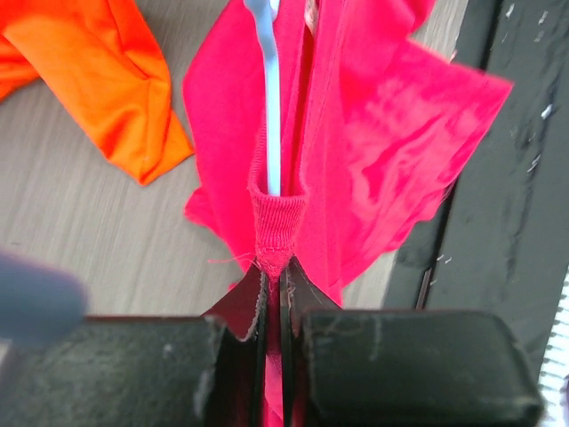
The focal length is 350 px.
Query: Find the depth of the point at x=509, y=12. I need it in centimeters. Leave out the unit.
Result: 31.8
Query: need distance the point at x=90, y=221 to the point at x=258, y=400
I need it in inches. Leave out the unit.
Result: 13.6
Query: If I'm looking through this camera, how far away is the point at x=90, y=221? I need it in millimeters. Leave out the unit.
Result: 354
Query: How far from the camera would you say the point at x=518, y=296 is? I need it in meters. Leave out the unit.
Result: 0.292
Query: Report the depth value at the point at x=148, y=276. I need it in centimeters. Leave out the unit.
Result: 34.0
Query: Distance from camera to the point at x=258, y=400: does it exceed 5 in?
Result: No
